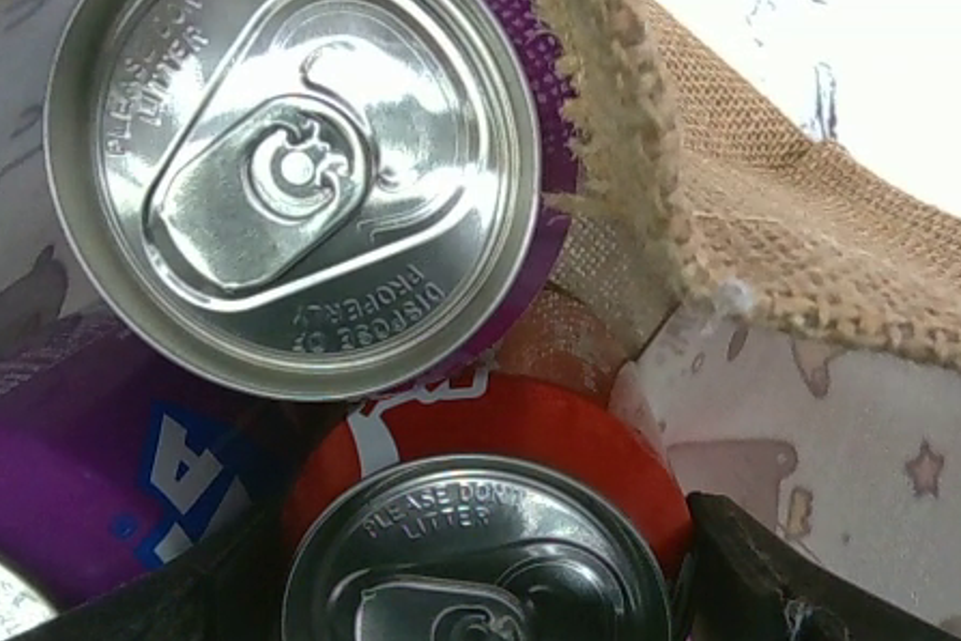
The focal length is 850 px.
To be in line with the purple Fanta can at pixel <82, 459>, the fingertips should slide 5.1cm left.
